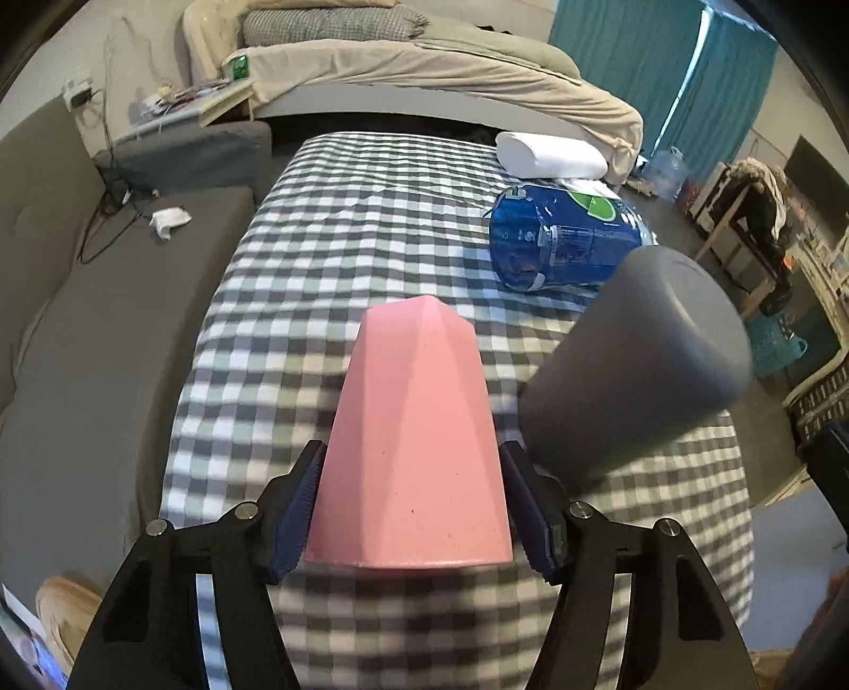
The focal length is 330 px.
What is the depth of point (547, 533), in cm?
6.8
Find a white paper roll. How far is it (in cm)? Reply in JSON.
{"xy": [526, 156], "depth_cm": 27.9}
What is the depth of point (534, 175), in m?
0.29
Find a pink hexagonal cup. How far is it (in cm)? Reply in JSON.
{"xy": [411, 490], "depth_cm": 7.8}
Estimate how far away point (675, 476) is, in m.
0.15
